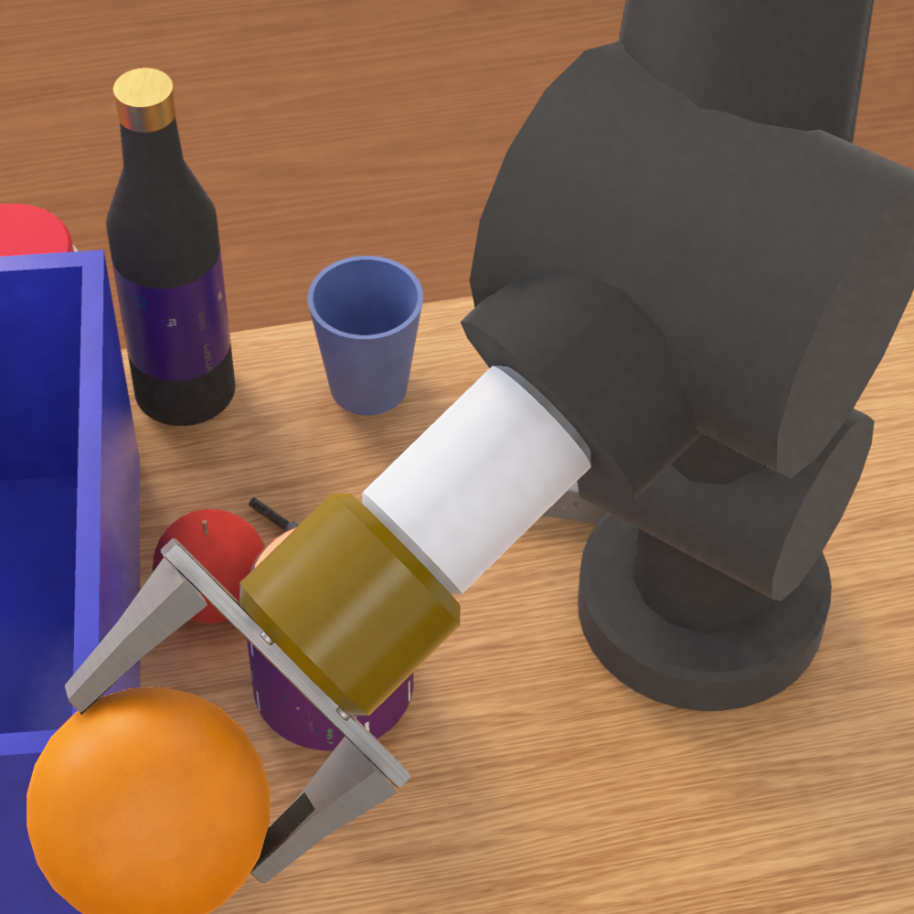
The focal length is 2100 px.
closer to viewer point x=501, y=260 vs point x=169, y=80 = point x=501, y=260
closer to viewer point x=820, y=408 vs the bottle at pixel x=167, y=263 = point x=820, y=408
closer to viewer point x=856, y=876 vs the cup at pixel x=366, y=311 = point x=856, y=876
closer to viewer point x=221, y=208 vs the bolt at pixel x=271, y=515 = bolt at pixel x=271, y=515
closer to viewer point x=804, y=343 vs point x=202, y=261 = point x=804, y=343
